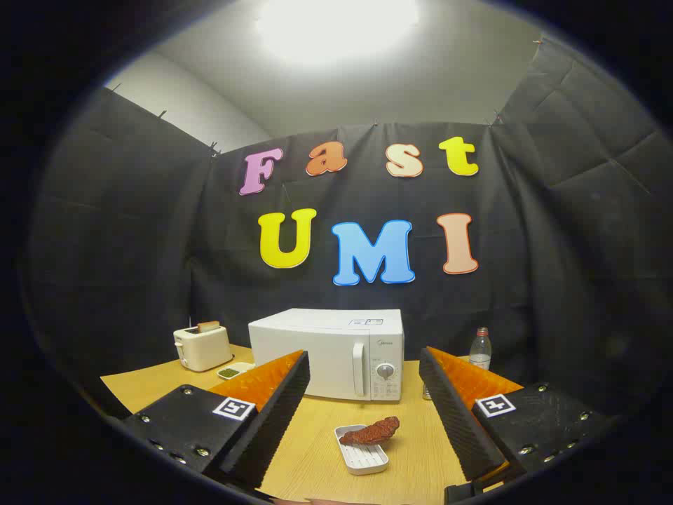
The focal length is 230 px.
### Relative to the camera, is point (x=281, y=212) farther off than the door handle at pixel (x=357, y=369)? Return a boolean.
True

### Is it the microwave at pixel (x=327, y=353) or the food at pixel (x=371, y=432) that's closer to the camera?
The food

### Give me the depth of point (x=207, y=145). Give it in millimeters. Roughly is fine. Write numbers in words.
One thousand two hundred thirty millimetres

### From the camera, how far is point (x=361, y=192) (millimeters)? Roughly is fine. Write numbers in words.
One thousand eighteen millimetres

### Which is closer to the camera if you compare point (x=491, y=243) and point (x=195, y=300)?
Point (x=491, y=243)

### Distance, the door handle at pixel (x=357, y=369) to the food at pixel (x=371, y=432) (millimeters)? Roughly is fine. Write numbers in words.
One hundred eighty-three millimetres

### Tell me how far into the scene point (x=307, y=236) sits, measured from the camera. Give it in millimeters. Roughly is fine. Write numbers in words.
One thousand thirty-four millimetres

